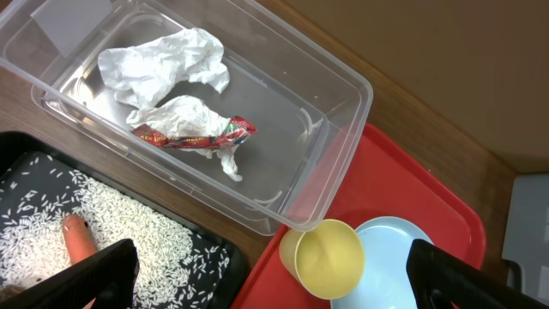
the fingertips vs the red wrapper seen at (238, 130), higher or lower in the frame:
lower
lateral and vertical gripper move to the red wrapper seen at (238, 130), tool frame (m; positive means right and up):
[-0.039, -0.036]
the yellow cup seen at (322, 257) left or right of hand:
right
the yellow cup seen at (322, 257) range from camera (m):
0.321
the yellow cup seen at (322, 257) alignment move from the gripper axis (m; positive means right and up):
[0.056, -0.176]
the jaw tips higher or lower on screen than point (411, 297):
higher
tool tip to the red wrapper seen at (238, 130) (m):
0.219
